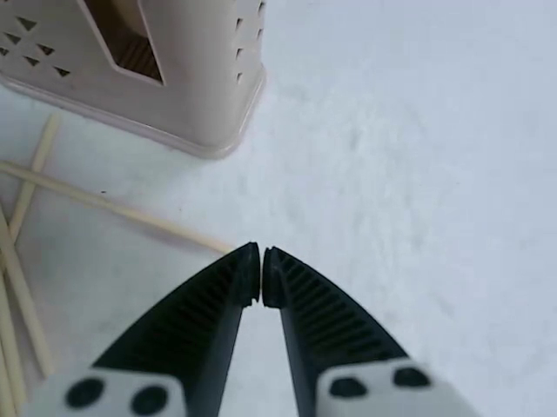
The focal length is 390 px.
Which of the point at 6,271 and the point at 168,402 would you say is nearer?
the point at 168,402

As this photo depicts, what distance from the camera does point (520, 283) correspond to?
20.5 cm

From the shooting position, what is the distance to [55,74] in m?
0.189

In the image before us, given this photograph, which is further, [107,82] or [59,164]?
[59,164]

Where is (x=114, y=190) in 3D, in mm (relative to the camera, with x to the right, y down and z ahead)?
(-90, -9, 205)

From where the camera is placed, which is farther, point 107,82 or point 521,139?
point 521,139

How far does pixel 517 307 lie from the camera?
201 millimetres

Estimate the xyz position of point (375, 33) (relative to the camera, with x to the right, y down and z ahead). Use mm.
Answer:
(55, -110, 247)

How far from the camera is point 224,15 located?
0.431ft

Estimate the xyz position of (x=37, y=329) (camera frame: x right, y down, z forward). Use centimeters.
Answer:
(-11.6, 5.6, 18.2)

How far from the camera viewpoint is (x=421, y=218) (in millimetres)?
212

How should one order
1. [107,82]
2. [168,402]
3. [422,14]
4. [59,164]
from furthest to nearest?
[422,14] → [59,164] → [107,82] → [168,402]

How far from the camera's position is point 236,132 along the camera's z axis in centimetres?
21.2

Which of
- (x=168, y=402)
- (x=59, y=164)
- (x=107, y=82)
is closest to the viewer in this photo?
(x=168, y=402)

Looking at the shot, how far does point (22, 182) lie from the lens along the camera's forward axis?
20.2 cm

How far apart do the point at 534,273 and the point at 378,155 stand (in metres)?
0.102

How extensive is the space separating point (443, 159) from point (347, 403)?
0.182m

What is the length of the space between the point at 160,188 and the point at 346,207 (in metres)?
0.100

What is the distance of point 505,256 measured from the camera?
8.21 inches

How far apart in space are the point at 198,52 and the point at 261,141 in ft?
0.274

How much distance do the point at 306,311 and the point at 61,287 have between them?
143mm

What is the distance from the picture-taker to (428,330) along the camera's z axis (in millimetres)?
194

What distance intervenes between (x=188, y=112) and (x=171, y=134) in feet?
0.116
